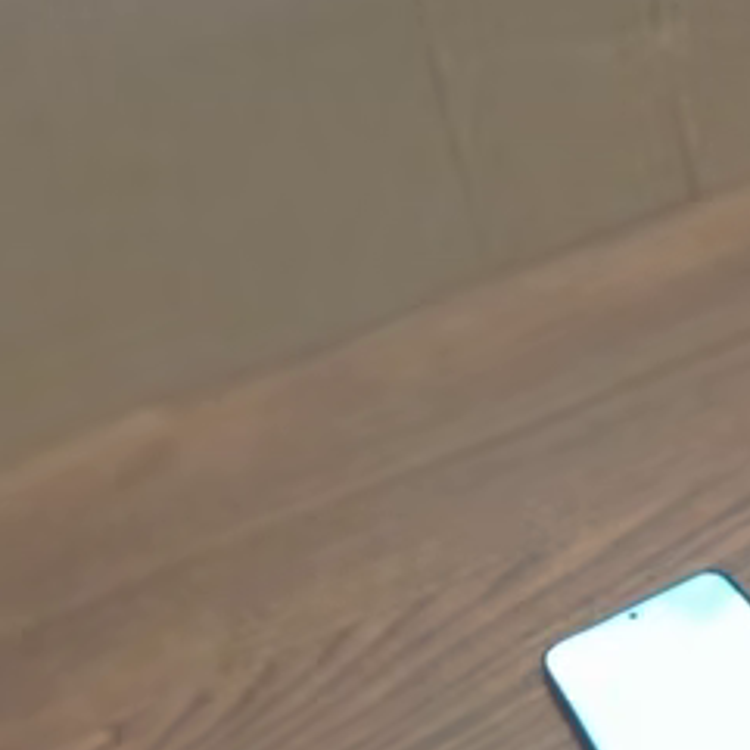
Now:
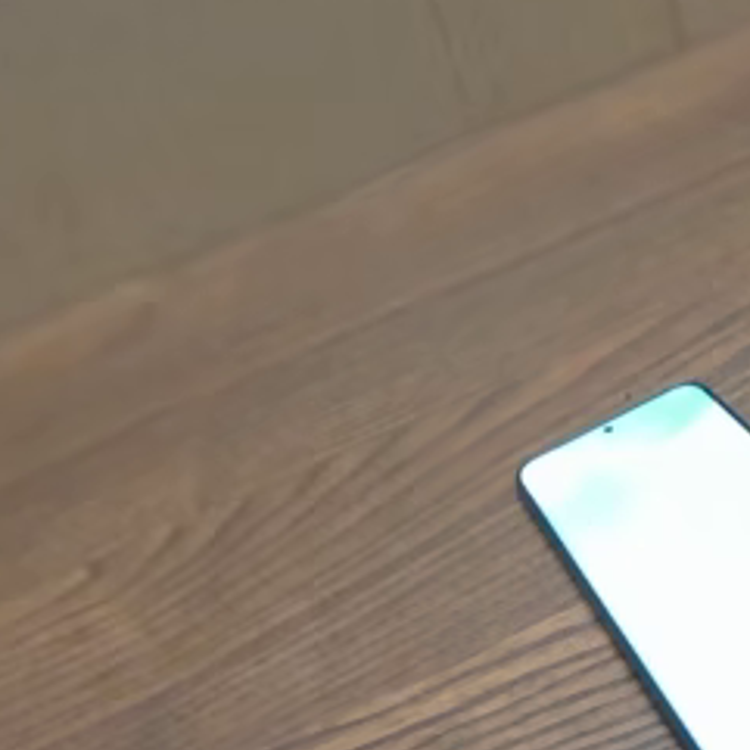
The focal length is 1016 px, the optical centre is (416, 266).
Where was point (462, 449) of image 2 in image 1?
[487, 623]
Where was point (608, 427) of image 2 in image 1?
[633, 613]
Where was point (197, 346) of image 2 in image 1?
[219, 490]
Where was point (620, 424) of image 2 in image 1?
[645, 611]
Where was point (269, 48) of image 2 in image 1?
[299, 193]
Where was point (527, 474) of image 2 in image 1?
[552, 658]
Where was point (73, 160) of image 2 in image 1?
[103, 294]
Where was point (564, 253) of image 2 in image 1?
[584, 416]
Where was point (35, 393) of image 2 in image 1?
[56, 529]
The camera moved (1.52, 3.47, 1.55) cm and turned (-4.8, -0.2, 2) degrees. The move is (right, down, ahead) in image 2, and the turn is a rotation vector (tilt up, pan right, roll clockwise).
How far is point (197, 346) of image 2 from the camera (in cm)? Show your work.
In image 1: (219, 490)
Lens distortion: small
Corrected for the turn = (219, 490) rotated by (4.8, 0.2, -2) degrees = (232, 409)
Shift in y = 409 - 346 = 63 px
Pixels from centre = 409 - 266 = 143 px
Depth = (focal length · move down - pixels from centre · move ahead) / shift = (1016 · 3.47 - 143 · 1.55) / 63 = (3525.52 - 221.65) / 63 = 3303.87 / 63 = 52.4 cm
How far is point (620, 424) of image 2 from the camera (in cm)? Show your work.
In image 1: (645, 611)
Lens distortion: small
Corrected for the turn = (645, 611) rotated by (4.8, 0.2, -2) degrees = (653, 511)
Shift in y = 511 - 424 = 87 px
Pixels from centre = 511 - 266 = 245 px
Depth = (focal length · move down - pixels from centre · move ahead) / shift = (1016 · 3.47 - 245 · 1.55) / 87 = (3525.52 - 379.75) / 87 = 3145.77 / 87 = 36.2 cm
